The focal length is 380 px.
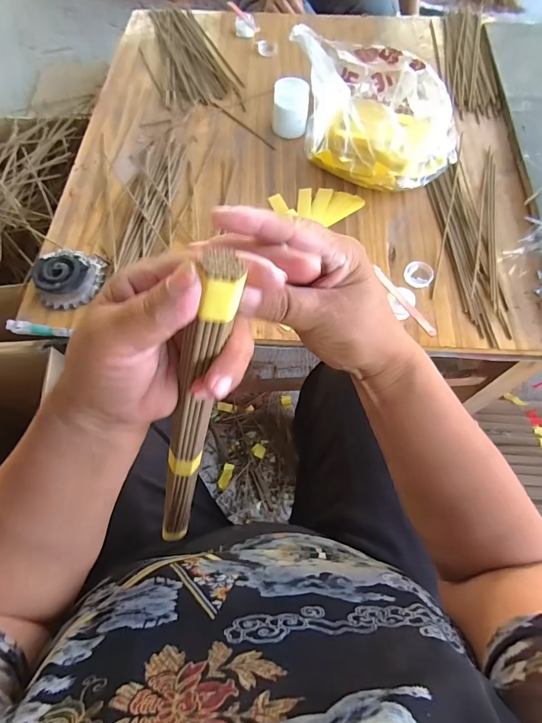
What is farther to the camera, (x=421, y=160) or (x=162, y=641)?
(x=421, y=160)

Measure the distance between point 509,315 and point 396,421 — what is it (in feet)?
1.153

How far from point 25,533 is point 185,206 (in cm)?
48.0

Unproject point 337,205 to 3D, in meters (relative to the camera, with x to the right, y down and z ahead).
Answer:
(0.100, -0.234, 0.568)

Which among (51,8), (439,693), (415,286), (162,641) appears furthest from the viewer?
(51,8)

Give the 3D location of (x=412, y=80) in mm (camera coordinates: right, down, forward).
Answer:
(202, -401, 540)

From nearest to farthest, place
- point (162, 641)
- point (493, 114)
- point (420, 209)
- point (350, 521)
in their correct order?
point (162, 641)
point (350, 521)
point (420, 209)
point (493, 114)

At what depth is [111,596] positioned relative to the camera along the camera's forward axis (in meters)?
0.227

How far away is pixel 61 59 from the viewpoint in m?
1.411

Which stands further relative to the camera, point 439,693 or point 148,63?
point 148,63

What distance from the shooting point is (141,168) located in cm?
58.8

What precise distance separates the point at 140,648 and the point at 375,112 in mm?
617

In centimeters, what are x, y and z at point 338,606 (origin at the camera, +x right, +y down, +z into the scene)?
(3.9, 14.1, 21.8)

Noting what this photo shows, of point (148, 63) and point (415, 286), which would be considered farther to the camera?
point (148, 63)

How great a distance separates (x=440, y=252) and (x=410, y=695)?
0.512 meters

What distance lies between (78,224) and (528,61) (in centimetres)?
85.7

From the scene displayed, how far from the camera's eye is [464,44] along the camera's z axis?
28.49 inches

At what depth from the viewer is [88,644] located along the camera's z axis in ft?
0.621

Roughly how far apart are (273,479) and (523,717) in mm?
657

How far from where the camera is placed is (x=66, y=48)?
1.439m

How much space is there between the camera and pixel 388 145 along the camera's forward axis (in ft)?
1.692

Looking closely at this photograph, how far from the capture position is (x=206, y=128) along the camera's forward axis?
2.077 feet

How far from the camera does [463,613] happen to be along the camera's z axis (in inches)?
10.08
